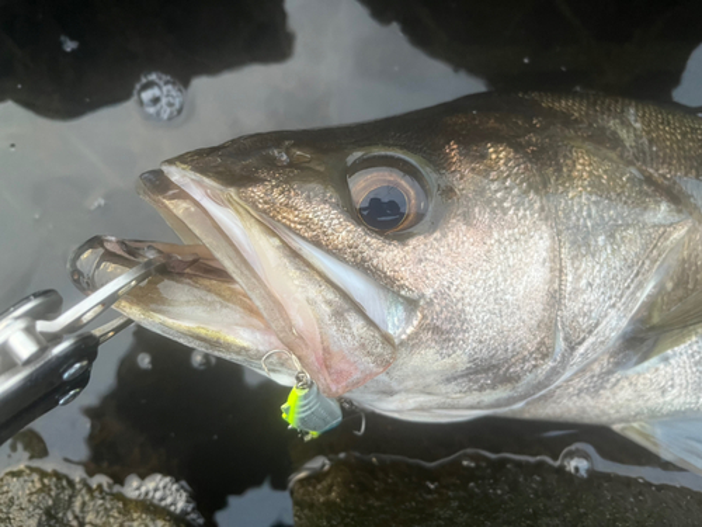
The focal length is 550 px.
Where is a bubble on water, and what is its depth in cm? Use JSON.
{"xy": [160, 96], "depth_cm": 20.0}
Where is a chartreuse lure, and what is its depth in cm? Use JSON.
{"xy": [308, 404], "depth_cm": 13.4}
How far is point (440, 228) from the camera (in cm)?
12.8
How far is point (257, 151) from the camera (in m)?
0.126
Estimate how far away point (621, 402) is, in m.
0.169
